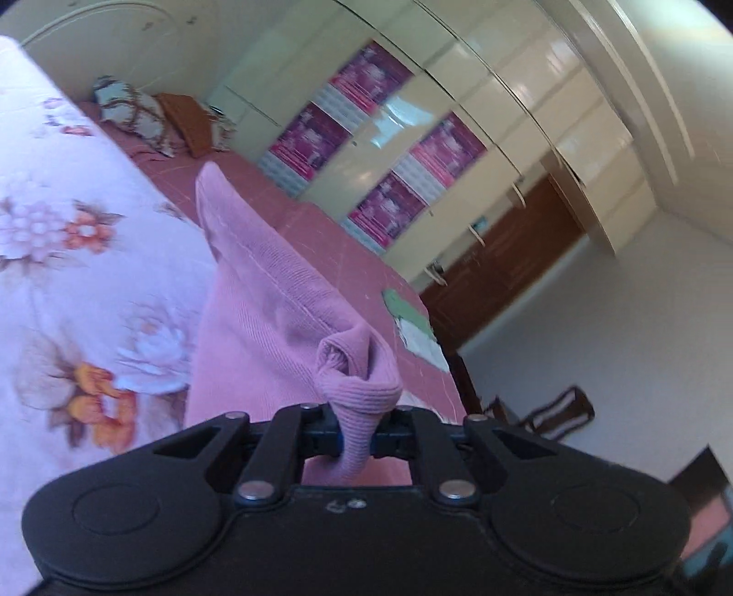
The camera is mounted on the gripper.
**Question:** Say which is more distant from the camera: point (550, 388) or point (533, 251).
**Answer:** I think point (533, 251).

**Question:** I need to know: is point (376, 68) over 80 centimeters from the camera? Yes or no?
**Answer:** yes

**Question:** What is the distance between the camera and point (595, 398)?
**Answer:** Estimated at 202 centimeters.

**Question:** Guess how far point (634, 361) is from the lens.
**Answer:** About 188 centimeters from the camera.

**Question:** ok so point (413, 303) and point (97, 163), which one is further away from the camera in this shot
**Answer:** I think point (413, 303).

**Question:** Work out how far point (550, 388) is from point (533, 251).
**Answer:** My estimate is 132 centimeters.

